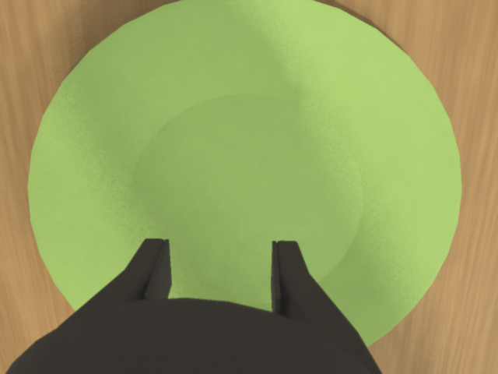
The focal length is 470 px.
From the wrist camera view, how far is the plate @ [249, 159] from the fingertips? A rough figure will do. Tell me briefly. Straight-line range from the fingertips to the plate @ [249, 159]: 131 millimetres.
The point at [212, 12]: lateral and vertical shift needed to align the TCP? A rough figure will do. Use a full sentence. Lining the jaws up with the point at [212, 12] requires a translation of 10 millimetres to the left and 69 millimetres up.
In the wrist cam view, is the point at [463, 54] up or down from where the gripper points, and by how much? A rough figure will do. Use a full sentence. The vertical component of the point at [463, 54]'s offset from the gripper axis, in the wrist image, is 46 millimetres up.
